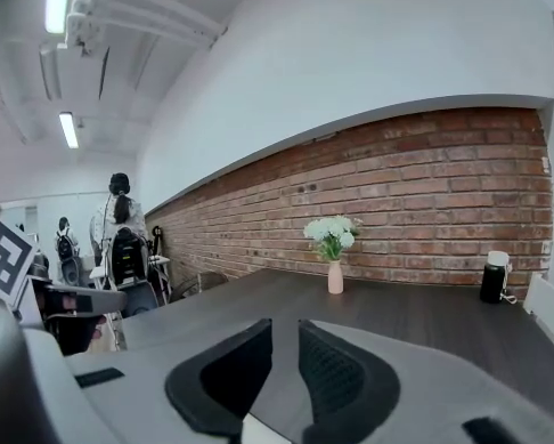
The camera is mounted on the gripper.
Question: camera to the spot at pixel (x=151, y=370) distance pls
I need it in meters. Use a full sentence.
Answer: The distance between the lens and the spot at pixel (x=151, y=370) is 0.26 meters.

Question: Which would the camera see as farther away: the spot at pixel (x=409, y=321) or the spot at pixel (x=233, y=267)? Use a full sentence.
Answer: Of the spot at pixel (x=409, y=321) and the spot at pixel (x=233, y=267), the one farther from the camera is the spot at pixel (x=233, y=267).

Question: Estimate the distance from the camera to the spot at pixel (x=187, y=241). I need it in meters. Use a full sentence.
Answer: The depth at the spot at pixel (x=187, y=241) is 1.88 meters.

Question: How long would a straight line from the spot at pixel (x=193, y=236) to the spot at pixel (x=233, y=267) be in meters? Reply in plain English.
Answer: Straight-line distance, the spot at pixel (x=193, y=236) to the spot at pixel (x=233, y=267): 0.74 meters.

